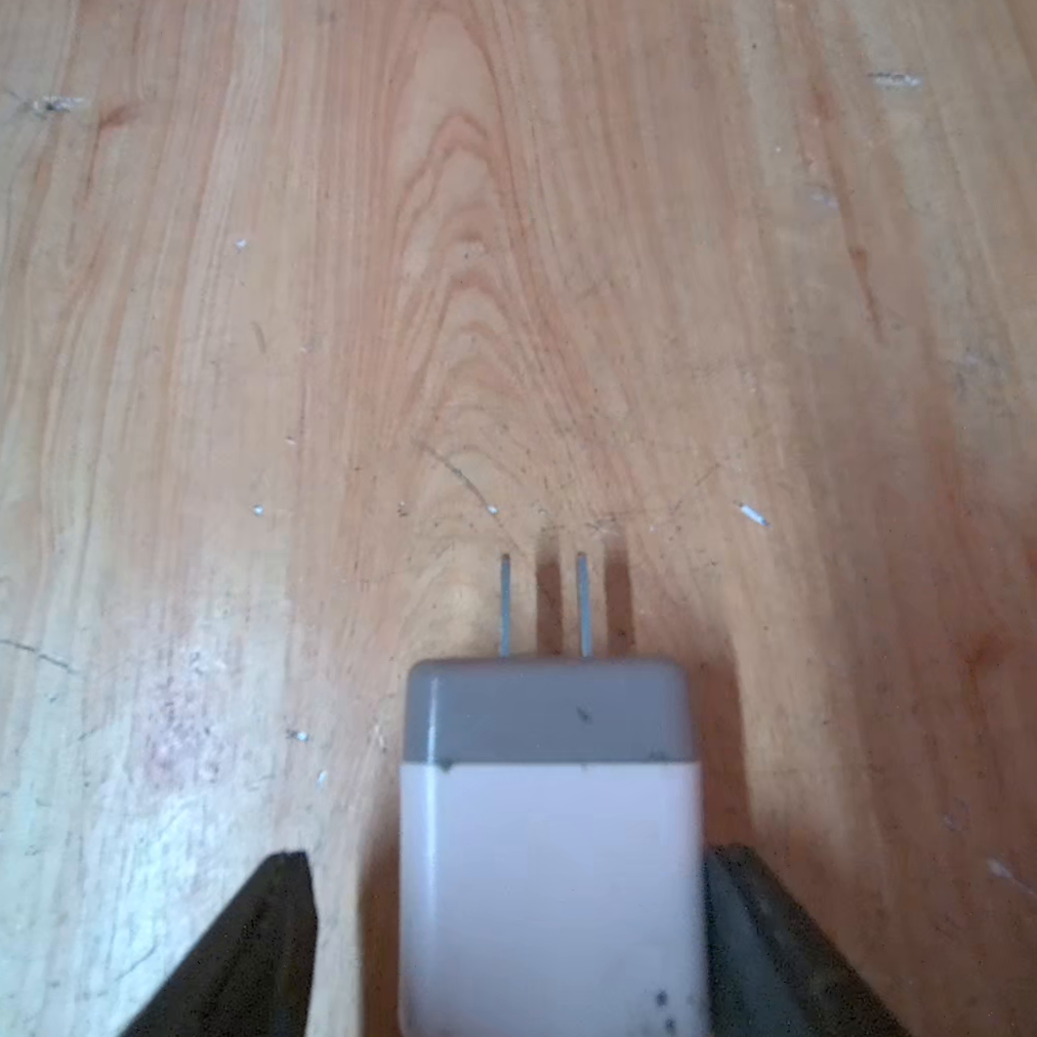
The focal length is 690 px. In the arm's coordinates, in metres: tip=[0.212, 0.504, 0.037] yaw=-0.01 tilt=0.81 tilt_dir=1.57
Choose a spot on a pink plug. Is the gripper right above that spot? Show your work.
Pink plug: at (549, 917)
Where the gripper would land: (510, 887)
Offset right in the image ≈ 0.006 m
Offset up in the image ≈ -0.002 m
Image right, in the arm's axes = (cos(yaw), sin(yaw)) = (cos(-0.01), sin(-0.01)) = (1.000, -0.010)
Image up, in the arm's axes = (-sin(yaw), cos(yaw)) = (0.010, 1.000)
Move = offset right × image right + offset up × image up = 0.006 × (1.000, -0.010) + (-0.002) × (0.010, 1.000) = (0.006, -0.002) m
New position = tip + move = (0.212, 0.504) + (0.006, -0.002) = (0.218, 0.502) m
Length of the move = √(0.006² + (-0.002)²) = 0.006 m
Lined up (within 0.02 m)? 0.006 < 0.02, so yes
